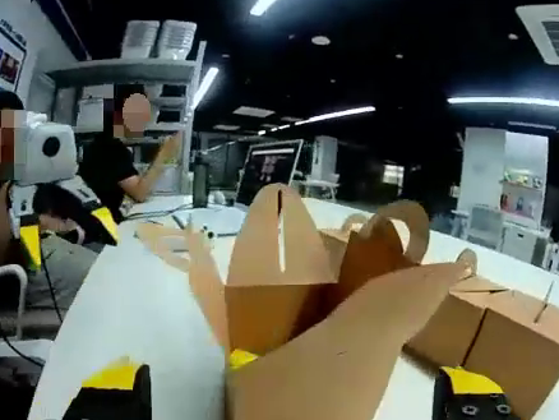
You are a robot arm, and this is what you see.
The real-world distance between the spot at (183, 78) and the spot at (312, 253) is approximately 256.4 cm.
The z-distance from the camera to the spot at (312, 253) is 22.6 cm.
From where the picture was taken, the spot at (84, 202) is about 23.2 cm away.
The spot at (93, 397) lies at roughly 5.8 cm from the camera.
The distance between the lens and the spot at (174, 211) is 96.6 cm.
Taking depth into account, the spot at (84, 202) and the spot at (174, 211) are 75.8 cm apart.
